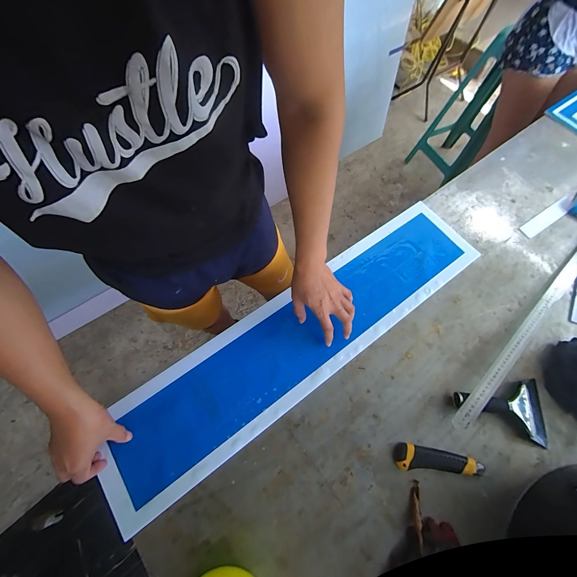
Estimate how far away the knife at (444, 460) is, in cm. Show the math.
Edges: (392, 454), (485, 471)
Real span across the view ≈ 16.8 cm
Span in the image = √((485 − 392)² + (471 − 454)²) = 95 px
Focal length ≈ 270 px
Distance = focal length × real span / span in the image = 270 × 16.8 / 95 = 47.7 cm
